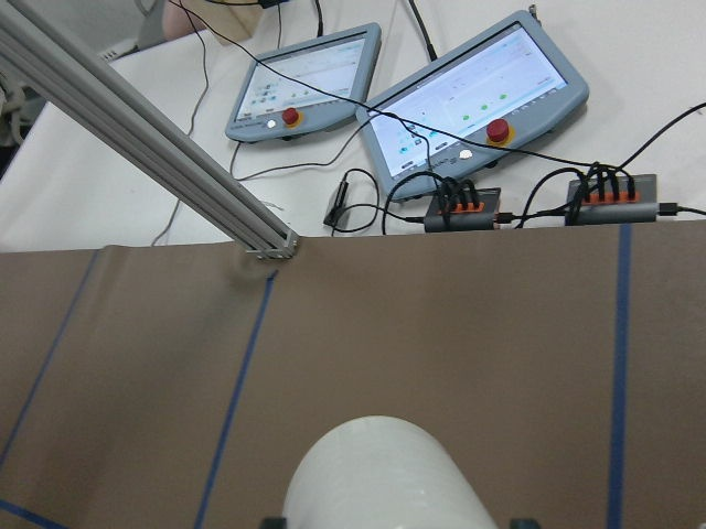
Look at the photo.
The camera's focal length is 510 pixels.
<question>In this picture, how far from the camera is the spot at (x=200, y=430)? Reply in plain English.</question>
<answer>Its depth is about 598 mm.</answer>
<question>Straight-line distance, the spot at (x=200, y=430) to the spot at (x=544, y=58)? Reply in plain English.</question>
<answer>I get 659 mm.</answer>
<question>Tell me if the spot at (x=209, y=431) is beyond 240 mm from the camera.</question>
<answer>Yes</answer>
<question>Estimate the camera's range to the spot at (x=276, y=424). Reply in plain English.</question>
<answer>Roughly 555 mm.</answer>
<question>What's the camera depth reading for the spot at (x=544, y=58)? Reply in plain English.</question>
<answer>I'd estimate 702 mm.</answer>
